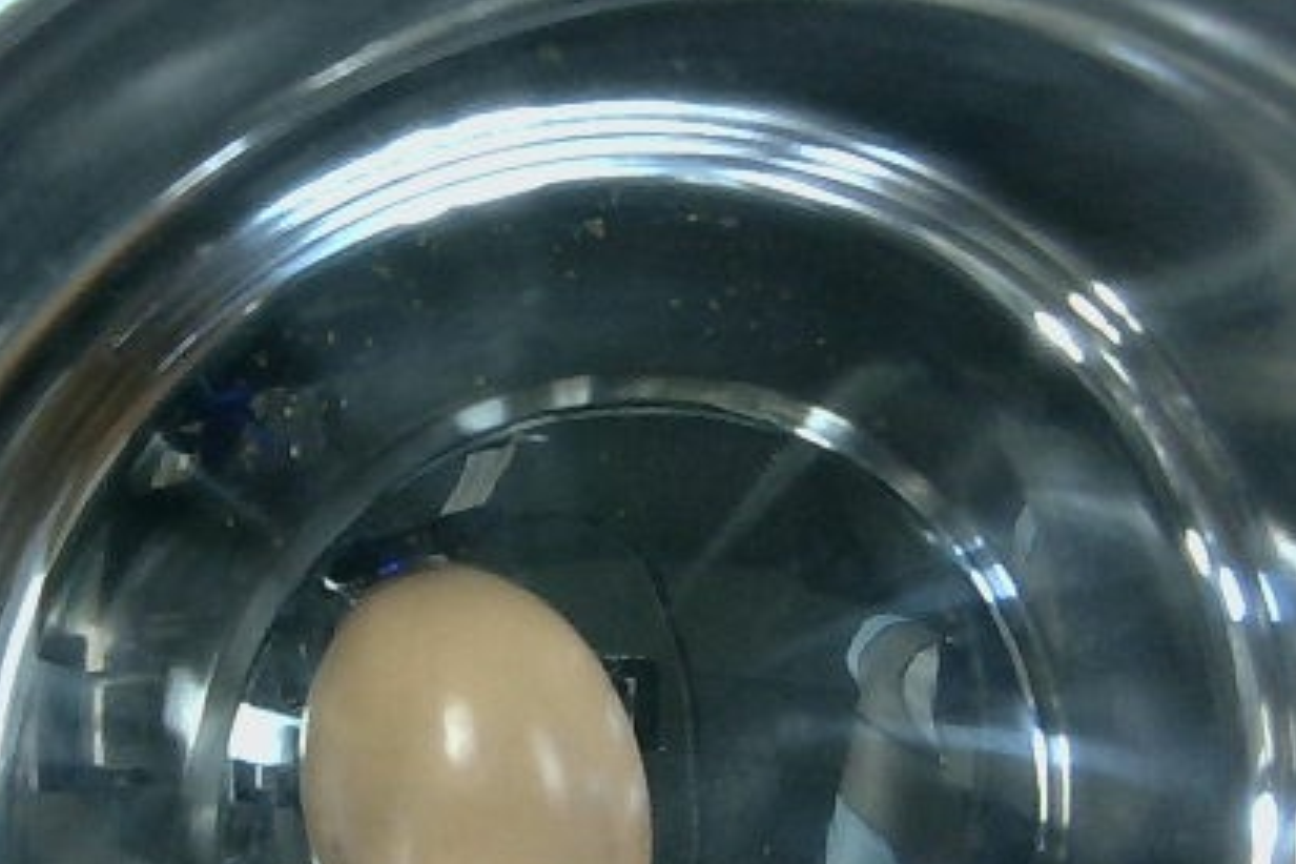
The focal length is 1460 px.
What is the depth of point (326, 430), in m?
0.21
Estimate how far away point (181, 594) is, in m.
0.20
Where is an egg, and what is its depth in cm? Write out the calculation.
Pixel: (474, 780)
Edges: (310, 847), (641, 764)
Size in the image = sqrt((641 - 310)**2 + (847 - 764)**2) = 341 px
Real size ~ 4.4 cm
Distance = focal length * real size / size in the image = 1460 * 4.4 / 341 = 18.8 cm
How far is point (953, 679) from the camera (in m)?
0.23
